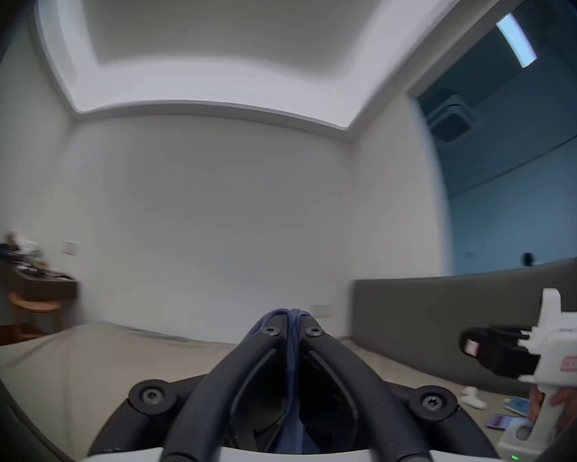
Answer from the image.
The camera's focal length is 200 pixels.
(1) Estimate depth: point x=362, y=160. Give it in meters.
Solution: Approximately 1.644 m.
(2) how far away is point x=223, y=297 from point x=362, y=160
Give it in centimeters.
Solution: Straight line: 162.4 cm.
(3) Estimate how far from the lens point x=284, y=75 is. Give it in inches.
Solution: Depth: 53.8 in.
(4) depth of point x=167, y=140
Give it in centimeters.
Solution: Maybe 142.3 cm.
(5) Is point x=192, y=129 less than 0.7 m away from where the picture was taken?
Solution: No.
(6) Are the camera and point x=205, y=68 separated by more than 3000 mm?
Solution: No.
